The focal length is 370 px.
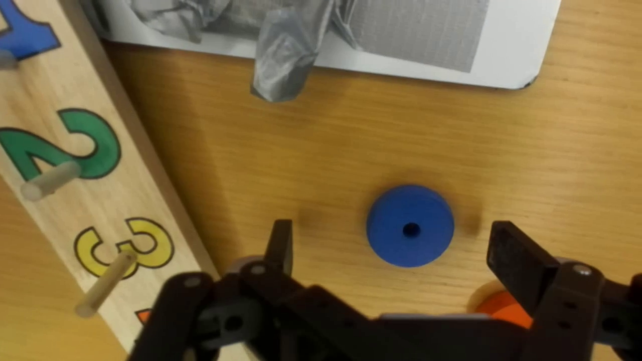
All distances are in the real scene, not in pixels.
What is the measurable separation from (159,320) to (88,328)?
0.135 metres

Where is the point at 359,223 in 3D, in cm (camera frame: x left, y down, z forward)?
(-1.7, 1.9, 16.6)

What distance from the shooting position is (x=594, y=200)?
15.9 centimetres

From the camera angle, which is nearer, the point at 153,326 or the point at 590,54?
the point at 153,326

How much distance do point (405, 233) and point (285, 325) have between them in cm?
8.1

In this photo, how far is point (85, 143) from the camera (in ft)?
0.442

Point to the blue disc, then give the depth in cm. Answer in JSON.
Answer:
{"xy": [393, 241], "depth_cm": 15.8}

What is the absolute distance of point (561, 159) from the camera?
0.154 meters

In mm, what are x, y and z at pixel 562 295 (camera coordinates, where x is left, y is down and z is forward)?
(-62, 29, 95)

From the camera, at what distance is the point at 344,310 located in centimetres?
8.9

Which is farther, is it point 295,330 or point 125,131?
point 125,131

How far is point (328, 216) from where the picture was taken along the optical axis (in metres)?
0.165

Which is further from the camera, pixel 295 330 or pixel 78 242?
pixel 78 242

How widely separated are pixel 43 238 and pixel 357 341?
0.556ft

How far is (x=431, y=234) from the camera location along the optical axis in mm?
156

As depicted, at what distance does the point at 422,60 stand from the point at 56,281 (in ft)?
0.650

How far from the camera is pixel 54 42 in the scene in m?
0.121

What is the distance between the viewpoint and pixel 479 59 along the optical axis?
0.453 ft
